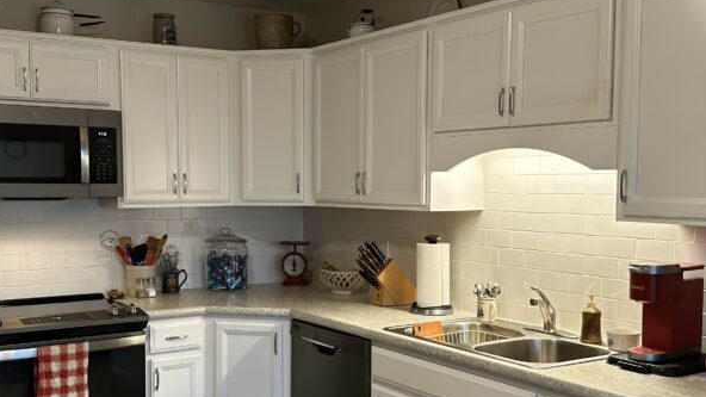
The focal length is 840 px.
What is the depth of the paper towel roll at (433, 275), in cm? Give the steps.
Edges: (433, 242), (433, 309)
Actual size ≈ 29.6 cm
Apparent size = 309 - 242 = 67 px
Depth = focal length · actual size / apparent size = 840 · 29.6 / 67 = 371.1 cm
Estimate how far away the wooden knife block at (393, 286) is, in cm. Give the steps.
Edges: (395, 260), (395, 307)
Actual size ≈ 22.5 cm
Apparent size = 307 - 260 = 47 px
Depth = focal length · actual size / apparent size = 840 · 22.5 / 47 = 402.1 cm
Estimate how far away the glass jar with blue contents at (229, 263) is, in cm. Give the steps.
Edges: (226, 228), (226, 291)
Actual size ≈ 34.2 cm
Apparent size = 291 - 228 = 63 px
Depth = focal length · actual size / apparent size = 840 · 34.2 / 63 = 456.0 cm
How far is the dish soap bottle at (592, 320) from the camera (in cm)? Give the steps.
Edges: (591, 295), (591, 344)
Actual size ≈ 17.9 cm
Apparent size = 344 - 295 = 49 px
Depth = focal length · actual size / apparent size = 840 · 17.9 / 49 = 306.9 cm
